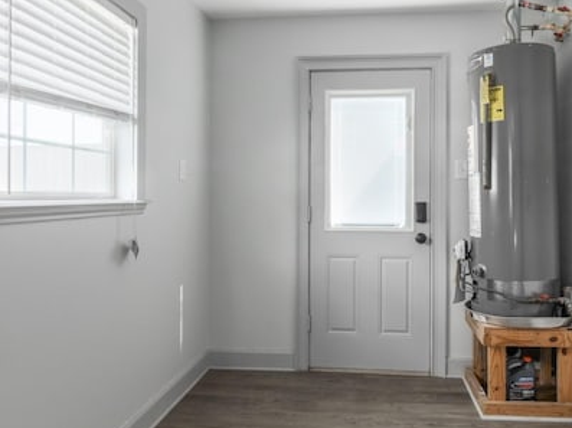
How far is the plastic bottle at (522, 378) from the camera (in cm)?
276.2
